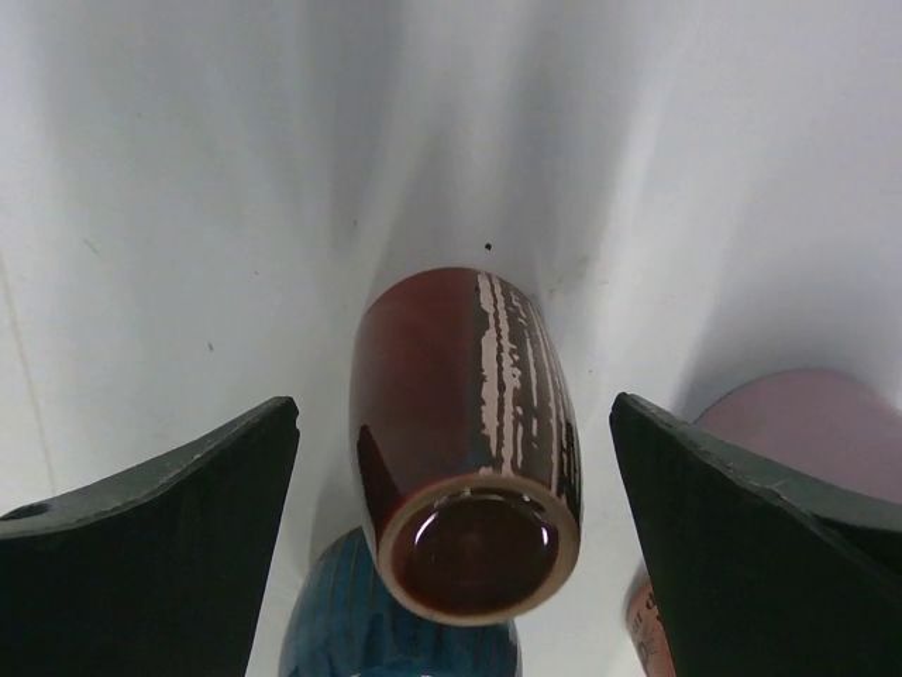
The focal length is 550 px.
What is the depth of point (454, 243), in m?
0.170
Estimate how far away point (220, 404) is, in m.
0.188
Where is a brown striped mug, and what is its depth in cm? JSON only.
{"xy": [465, 443], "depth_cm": 11.0}
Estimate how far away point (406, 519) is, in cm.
10.6
